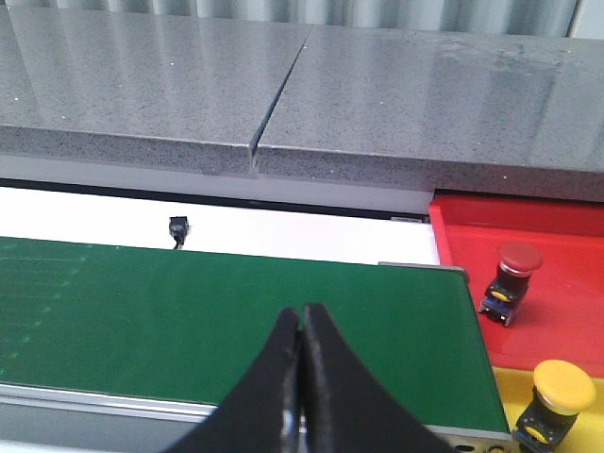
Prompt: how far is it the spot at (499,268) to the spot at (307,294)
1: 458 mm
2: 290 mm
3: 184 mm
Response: 3

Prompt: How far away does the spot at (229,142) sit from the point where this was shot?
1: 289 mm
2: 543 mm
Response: 2

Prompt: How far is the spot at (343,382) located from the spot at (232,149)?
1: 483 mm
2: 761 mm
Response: 1

